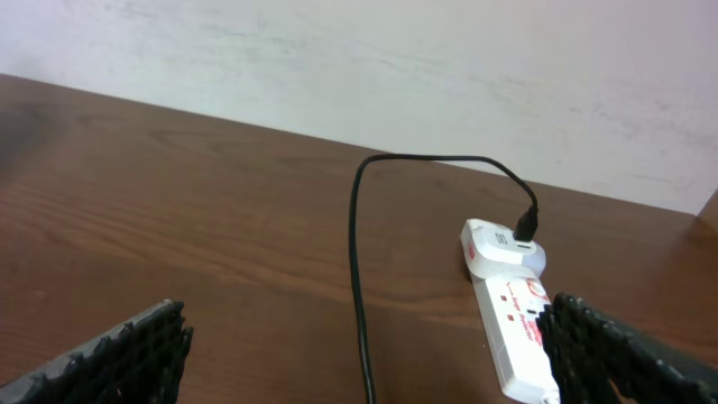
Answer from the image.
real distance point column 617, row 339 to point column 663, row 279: 47 cm.
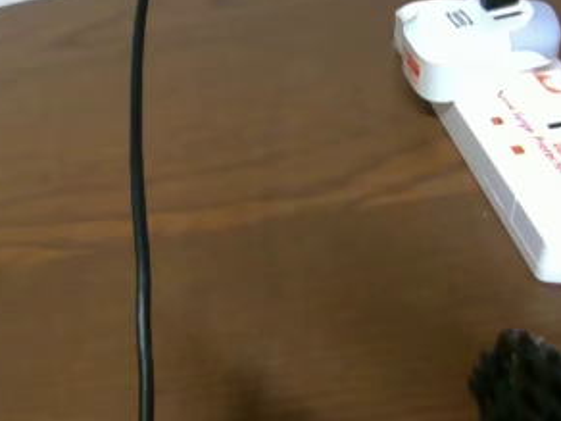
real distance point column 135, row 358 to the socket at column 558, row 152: 21 cm.
